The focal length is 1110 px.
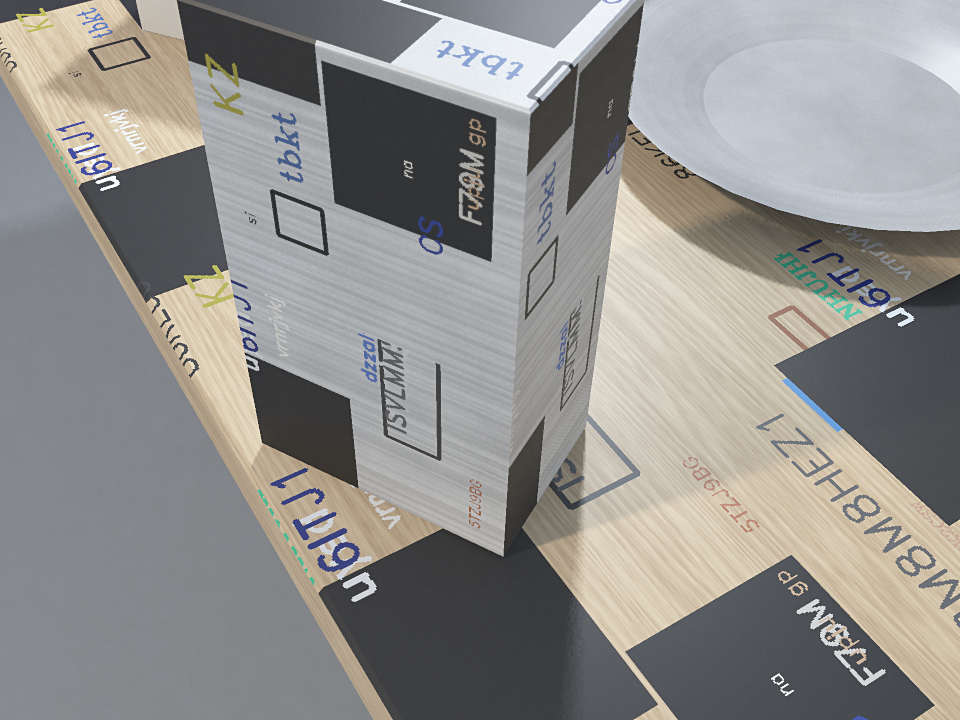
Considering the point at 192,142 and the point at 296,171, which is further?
the point at 192,142

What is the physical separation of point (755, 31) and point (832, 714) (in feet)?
1.23

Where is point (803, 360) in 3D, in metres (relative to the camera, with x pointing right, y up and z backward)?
(0.123, 0.000, -0.421)

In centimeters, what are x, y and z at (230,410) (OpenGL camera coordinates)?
(-9.0, -1.8, -39.8)

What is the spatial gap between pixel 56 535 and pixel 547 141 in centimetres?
113.7

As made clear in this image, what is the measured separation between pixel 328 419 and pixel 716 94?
0.944ft

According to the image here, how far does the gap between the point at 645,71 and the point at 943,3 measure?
17.4 centimetres

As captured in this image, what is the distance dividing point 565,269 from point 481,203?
0.05 m

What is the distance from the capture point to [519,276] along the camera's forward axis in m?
0.27

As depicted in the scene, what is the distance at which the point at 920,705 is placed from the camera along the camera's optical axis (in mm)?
324

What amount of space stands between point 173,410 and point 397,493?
1075 mm

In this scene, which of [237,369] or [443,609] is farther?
[237,369]

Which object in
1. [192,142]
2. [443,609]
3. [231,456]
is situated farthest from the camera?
[192,142]

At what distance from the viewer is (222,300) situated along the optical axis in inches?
17.22

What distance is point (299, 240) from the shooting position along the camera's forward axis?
0.30 m

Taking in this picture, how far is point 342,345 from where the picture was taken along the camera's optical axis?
12.77 inches

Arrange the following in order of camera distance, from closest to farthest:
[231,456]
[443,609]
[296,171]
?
[296,171], [443,609], [231,456]

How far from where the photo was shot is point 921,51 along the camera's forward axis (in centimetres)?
56.5

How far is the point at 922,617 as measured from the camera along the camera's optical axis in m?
0.34

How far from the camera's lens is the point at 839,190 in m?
0.49

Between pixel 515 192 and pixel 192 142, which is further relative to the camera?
pixel 192 142

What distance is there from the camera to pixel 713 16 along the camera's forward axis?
1.882 ft

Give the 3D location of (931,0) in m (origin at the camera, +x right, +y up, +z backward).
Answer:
(0.236, 0.188, -0.577)
